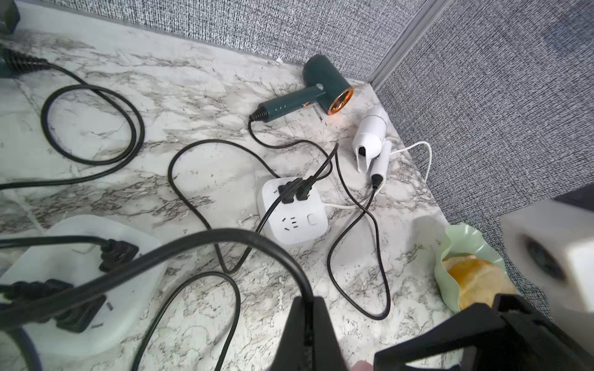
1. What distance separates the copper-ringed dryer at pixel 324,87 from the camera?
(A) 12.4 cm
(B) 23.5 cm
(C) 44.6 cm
(C)
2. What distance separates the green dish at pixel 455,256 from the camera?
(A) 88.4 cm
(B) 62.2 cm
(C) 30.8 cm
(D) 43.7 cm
(D)
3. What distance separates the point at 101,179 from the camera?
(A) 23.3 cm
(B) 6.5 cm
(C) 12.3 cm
(A)
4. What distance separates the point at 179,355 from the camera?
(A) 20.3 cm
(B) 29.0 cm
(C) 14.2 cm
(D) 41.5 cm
(A)
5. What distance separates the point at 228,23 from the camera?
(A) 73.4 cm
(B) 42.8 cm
(B)
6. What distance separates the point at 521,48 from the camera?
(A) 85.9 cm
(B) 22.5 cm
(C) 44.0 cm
(C)
